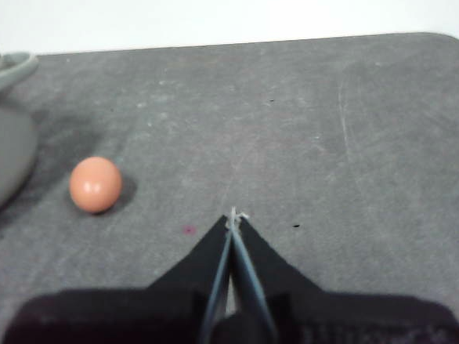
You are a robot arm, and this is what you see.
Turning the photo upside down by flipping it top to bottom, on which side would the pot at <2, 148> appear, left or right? left
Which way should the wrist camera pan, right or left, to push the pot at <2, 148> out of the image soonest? right
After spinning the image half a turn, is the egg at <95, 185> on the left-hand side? no
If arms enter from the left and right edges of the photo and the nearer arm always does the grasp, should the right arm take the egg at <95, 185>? no
